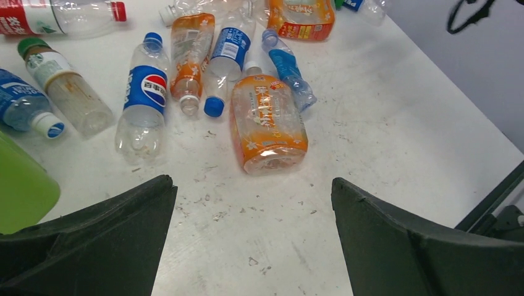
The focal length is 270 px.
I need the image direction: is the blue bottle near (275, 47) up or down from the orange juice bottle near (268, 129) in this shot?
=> up
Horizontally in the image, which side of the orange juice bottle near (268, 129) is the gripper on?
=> left
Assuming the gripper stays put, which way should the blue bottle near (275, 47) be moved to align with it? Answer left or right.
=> left
